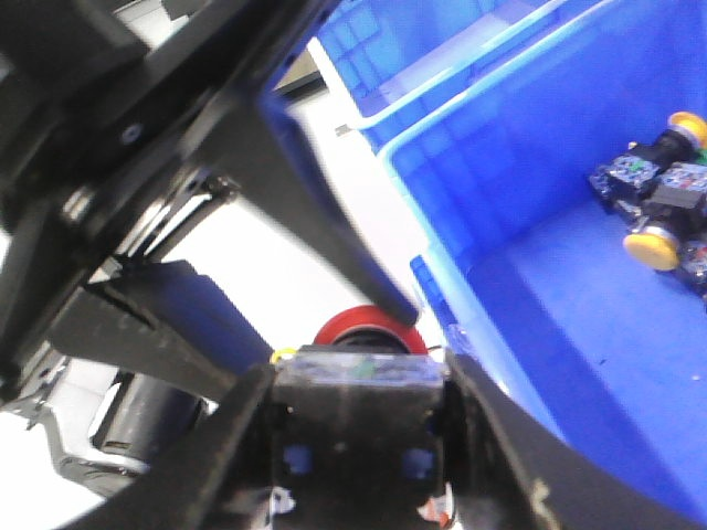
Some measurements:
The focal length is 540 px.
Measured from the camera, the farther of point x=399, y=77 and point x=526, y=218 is point x=399, y=77.
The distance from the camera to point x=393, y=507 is 10.1 cm.
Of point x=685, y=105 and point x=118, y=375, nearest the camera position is point x=118, y=375.
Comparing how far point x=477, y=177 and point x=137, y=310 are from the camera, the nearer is point x=137, y=310.
